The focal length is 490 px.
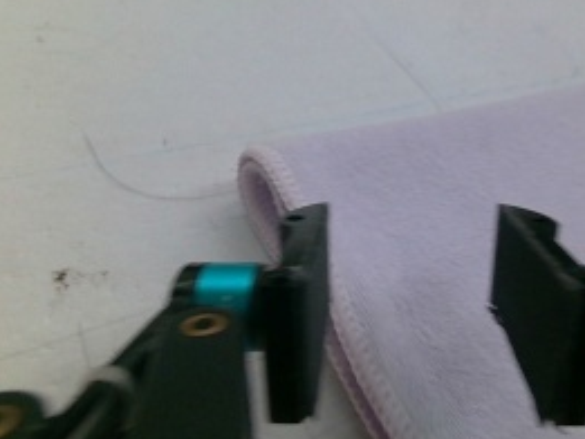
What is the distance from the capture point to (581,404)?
68 mm

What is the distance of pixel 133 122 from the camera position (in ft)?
0.588

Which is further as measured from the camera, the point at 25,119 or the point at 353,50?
the point at 353,50

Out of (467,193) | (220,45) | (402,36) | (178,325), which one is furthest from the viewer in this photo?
(402,36)

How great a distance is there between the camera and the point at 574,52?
289 millimetres

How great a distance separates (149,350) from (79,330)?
0.227 feet

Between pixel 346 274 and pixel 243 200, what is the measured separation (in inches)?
1.97

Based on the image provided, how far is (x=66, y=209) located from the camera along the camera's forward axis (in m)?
0.151

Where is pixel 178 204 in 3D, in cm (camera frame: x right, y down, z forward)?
(-3.5, -0.4, 15.8)

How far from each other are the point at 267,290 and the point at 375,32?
0.219 meters

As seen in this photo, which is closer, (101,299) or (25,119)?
(101,299)

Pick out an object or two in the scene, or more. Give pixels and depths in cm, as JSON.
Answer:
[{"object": "towel", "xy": [565, 166], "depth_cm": 17.8}]

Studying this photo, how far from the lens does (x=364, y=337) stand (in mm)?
103

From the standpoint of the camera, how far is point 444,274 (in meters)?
0.136

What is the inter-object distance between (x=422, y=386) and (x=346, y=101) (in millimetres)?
138

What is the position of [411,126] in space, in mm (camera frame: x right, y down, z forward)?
(45, -35, 178)

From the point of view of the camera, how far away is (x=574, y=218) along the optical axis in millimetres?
168

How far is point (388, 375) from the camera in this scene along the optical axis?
0.100 meters
